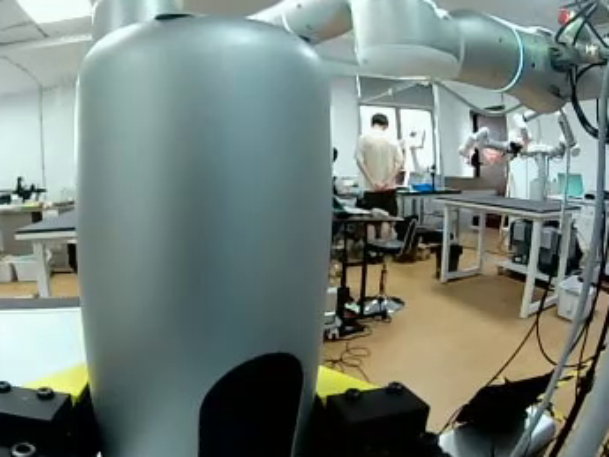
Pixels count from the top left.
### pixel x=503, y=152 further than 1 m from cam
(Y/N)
Y

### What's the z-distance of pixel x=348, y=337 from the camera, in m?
2.22 m

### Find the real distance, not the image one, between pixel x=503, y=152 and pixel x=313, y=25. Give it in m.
3.19 m

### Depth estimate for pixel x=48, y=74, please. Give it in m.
3.75 m

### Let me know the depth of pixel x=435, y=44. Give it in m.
0.42 m

